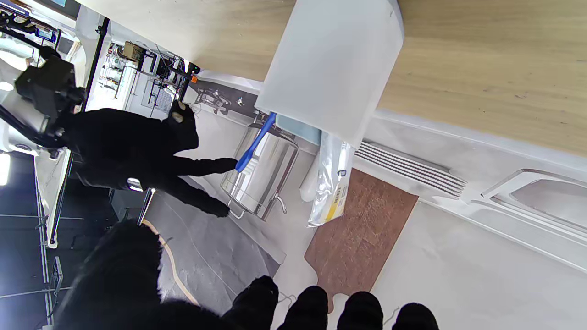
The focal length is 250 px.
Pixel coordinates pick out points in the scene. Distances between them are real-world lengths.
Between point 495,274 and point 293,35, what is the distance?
47.1 centimetres

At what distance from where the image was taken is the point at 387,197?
1.631 feet

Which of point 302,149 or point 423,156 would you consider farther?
point 302,149

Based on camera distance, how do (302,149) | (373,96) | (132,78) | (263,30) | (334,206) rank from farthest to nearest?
(132,78), (302,149), (263,30), (334,206), (373,96)

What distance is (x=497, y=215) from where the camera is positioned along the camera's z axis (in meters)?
0.387

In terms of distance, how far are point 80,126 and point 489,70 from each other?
1.338ft

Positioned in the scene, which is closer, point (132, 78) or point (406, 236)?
point (406, 236)

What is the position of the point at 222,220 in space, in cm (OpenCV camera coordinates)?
(-20.3, 14.3, 78.2)

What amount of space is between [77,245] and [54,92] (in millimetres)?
3686

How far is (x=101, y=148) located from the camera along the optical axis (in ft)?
0.885

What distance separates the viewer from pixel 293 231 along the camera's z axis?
2.014ft

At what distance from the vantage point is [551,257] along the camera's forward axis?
35.2cm

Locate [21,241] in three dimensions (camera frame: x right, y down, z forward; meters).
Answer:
(-2.923, 0.731, 2.694)

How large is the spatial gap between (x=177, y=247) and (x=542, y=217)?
962mm

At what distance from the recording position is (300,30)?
0.199 meters

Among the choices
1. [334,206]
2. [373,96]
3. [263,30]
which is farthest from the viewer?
[263,30]

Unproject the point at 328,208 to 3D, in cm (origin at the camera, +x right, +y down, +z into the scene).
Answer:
(4.1, 3.4, 25.1)

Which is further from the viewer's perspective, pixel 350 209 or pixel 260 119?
pixel 260 119

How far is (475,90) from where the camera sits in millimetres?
271

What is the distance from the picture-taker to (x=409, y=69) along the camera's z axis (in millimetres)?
291

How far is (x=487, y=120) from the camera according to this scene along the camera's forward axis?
33.6 centimetres

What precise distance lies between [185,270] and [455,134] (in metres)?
0.858

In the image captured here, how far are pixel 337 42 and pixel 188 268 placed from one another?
0.857m
